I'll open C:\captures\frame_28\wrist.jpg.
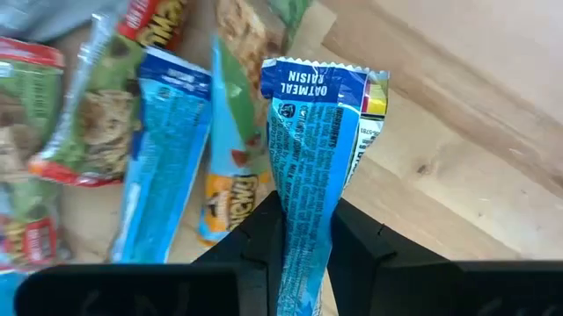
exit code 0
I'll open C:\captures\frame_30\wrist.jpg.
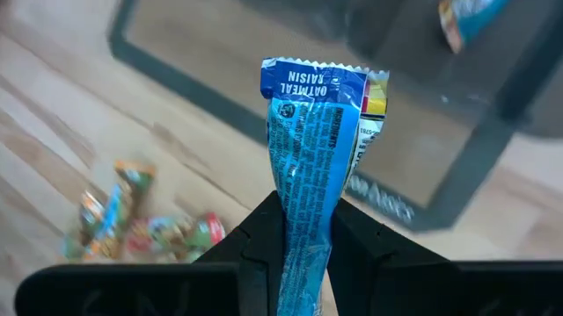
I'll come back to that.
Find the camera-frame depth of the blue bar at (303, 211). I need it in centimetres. 8.7 cm
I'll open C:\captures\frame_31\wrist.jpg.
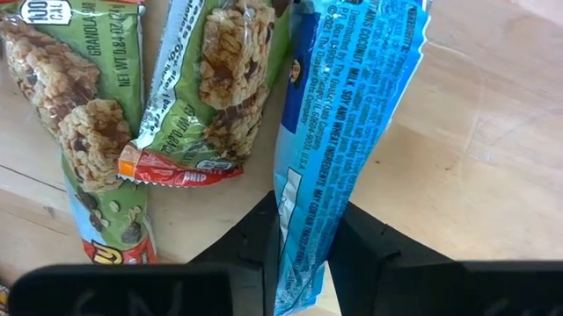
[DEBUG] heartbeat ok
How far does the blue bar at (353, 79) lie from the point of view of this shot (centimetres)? 6.8 cm
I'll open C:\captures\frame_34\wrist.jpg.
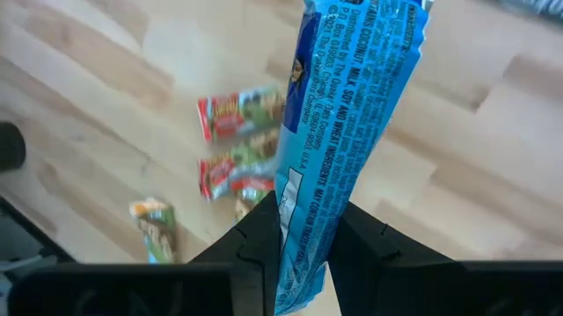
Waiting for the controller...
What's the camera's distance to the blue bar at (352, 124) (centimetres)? 7.2 cm
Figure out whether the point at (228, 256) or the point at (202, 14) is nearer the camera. the point at (228, 256)
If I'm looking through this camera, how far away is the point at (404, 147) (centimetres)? 21.3 cm
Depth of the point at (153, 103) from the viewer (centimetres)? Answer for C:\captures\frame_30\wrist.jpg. 32.3 cm
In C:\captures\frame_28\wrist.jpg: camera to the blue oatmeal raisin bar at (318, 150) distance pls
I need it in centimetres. 8.1 cm
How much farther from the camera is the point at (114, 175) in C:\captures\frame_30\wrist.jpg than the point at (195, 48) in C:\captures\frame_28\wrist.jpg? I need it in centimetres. 21.7 cm
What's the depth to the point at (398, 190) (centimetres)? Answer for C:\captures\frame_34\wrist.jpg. 21.9 cm
